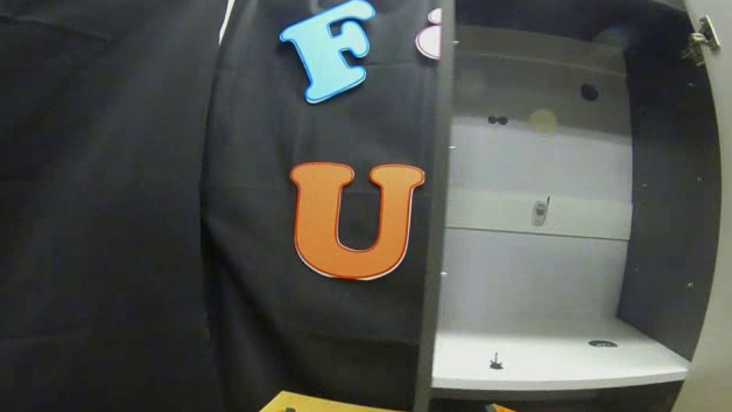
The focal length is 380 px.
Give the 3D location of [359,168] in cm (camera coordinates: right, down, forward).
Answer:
(-1.6, -9.8, 85.2)

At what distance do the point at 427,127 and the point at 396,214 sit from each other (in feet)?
0.785

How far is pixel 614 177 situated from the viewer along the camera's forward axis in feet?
1.796

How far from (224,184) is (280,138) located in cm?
19.0

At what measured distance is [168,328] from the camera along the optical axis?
744mm

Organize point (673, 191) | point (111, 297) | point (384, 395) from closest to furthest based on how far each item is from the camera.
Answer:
point (673, 191), point (111, 297), point (384, 395)

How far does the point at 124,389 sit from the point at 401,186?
825mm

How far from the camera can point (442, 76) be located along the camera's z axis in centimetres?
33.9

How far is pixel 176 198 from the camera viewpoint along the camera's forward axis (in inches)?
31.64

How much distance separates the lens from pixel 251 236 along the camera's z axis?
2.851 ft

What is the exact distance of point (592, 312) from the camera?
0.537 meters

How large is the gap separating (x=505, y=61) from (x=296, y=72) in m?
0.548

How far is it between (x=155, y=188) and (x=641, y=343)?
98.0cm

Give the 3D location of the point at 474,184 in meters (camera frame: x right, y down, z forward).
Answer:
(0.180, -0.042, 0.600)

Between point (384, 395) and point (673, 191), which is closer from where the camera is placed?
point (673, 191)

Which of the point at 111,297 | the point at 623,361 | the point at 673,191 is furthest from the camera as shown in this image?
the point at 111,297

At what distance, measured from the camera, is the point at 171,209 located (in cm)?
79.1

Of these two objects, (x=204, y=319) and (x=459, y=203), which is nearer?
(x=459, y=203)

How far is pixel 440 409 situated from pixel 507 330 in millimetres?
208

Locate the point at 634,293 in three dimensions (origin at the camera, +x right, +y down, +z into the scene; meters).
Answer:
(0.441, 0.151, 0.481)

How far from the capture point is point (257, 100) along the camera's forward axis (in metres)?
0.912

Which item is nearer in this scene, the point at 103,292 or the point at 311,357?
the point at 103,292

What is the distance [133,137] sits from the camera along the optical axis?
2.293ft
